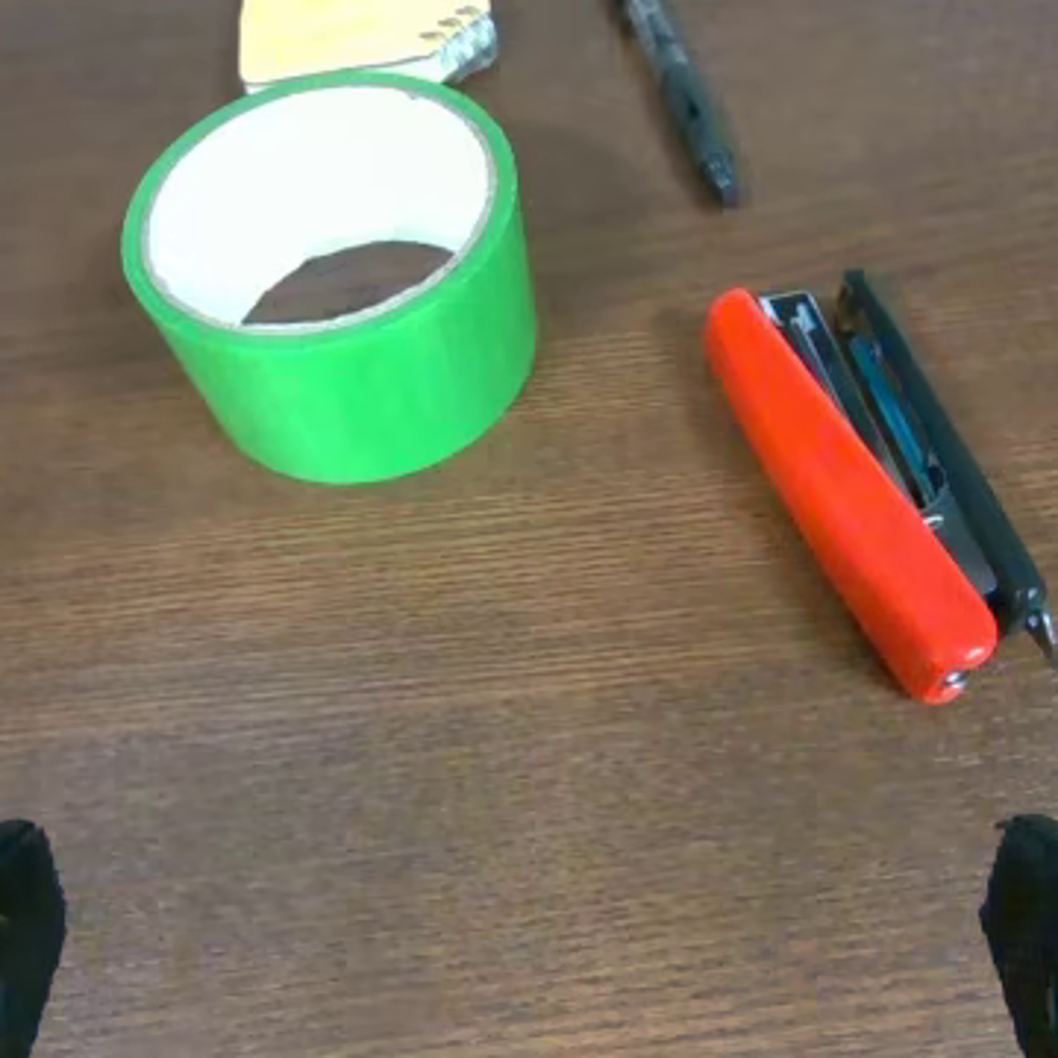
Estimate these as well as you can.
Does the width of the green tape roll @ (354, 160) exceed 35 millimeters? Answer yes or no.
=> Yes
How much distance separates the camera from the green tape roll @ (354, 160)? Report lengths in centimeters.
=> 25 centimeters
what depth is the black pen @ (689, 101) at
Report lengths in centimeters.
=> 28 centimeters
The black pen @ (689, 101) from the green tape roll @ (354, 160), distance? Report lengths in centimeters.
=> 10 centimeters
